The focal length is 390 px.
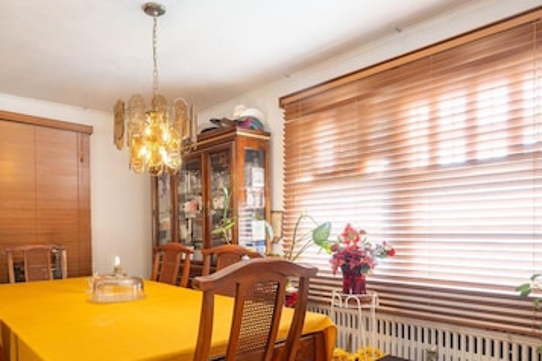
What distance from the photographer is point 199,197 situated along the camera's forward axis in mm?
3910

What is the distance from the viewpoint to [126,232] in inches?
170

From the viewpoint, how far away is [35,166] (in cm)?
362

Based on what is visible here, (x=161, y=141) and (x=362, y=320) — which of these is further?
(x=362, y=320)

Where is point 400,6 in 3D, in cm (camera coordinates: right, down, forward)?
(73, -101, 264)

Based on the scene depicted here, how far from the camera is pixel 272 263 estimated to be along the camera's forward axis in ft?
3.95

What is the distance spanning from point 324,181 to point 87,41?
2025mm

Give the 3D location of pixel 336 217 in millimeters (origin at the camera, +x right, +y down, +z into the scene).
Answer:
(476, 311, 3160)

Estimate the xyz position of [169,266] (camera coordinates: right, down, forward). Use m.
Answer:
(-0.83, 0.69, 3.01)

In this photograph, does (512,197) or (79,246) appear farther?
(79,246)

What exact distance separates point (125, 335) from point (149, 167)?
126 centimetres

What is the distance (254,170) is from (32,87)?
2.16 m

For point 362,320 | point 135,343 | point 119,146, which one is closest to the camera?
point 135,343

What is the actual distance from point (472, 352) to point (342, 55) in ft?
7.32

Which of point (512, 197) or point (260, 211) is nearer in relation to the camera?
point (512, 197)

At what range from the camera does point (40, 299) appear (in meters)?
2.00

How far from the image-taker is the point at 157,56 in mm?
3003

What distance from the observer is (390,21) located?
282 centimetres

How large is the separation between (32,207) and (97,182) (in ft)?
2.49

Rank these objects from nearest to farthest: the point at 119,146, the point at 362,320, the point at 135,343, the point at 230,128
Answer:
1. the point at 135,343
2. the point at 119,146
3. the point at 362,320
4. the point at 230,128

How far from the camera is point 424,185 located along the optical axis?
272 cm

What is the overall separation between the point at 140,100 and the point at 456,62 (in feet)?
6.28

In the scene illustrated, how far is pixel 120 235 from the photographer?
427 centimetres
